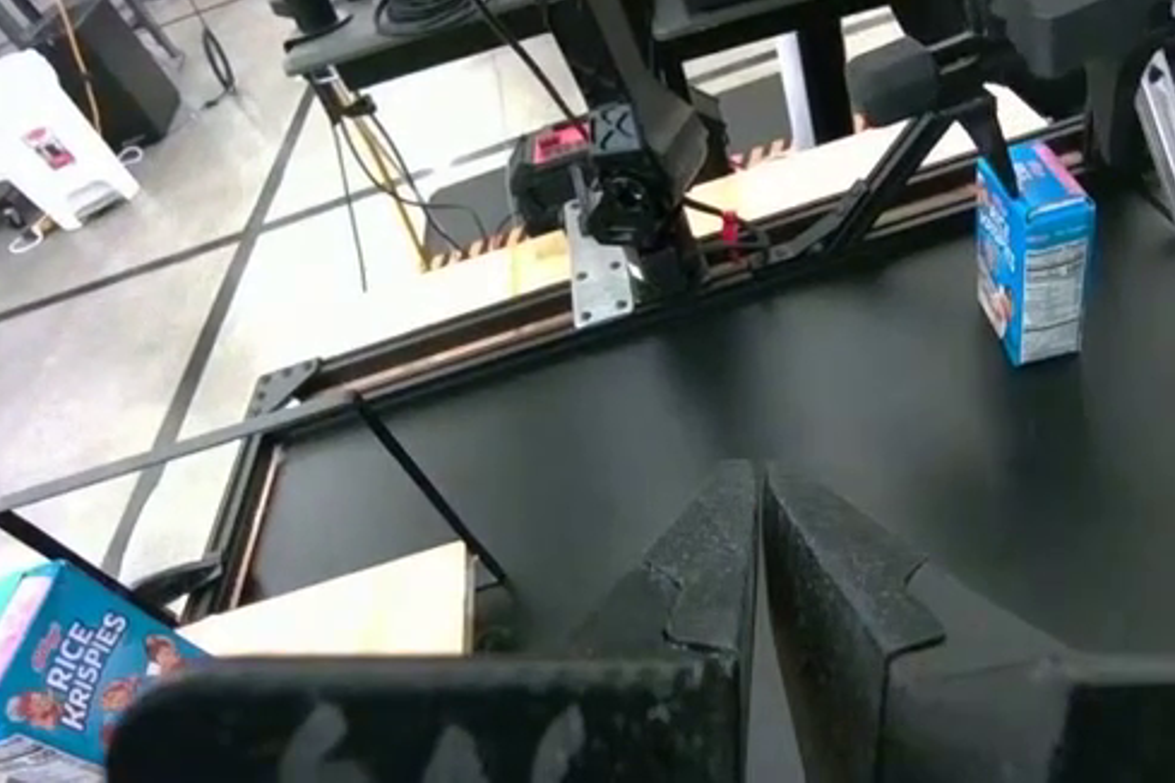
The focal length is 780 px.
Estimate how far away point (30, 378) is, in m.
2.42
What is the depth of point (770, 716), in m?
0.40
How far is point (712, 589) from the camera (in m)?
0.07
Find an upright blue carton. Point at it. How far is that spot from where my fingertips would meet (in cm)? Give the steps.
Where the fingertips would meet: at (759, 493), depth ~ 11.0 cm
Upright blue carton: at (1034, 255), depth ~ 44.3 cm
Forward = object depth - fingertip depth = 44.3 - 11.0 = 33.3 cm
Right of the fingertips ~ 18.8 cm
Down from the fingertips ~ -7.7 cm
Distance = sqrt(forward**2 + right**2 + down**2) = sqrt(33.3**2 + 18.8**2 + (-7.7)**2) = 39.0 cm
